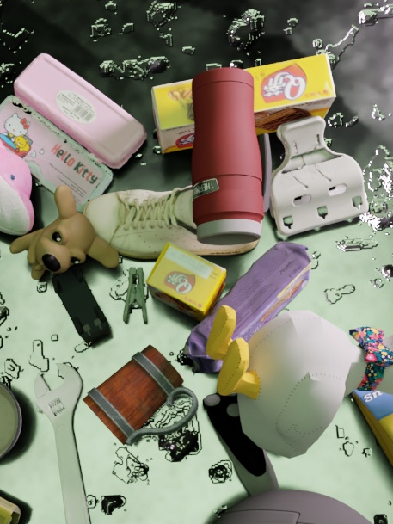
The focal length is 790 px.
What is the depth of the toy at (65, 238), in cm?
103.4
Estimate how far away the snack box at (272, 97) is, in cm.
105.5
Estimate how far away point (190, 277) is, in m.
0.984
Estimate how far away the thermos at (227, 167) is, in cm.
95.6
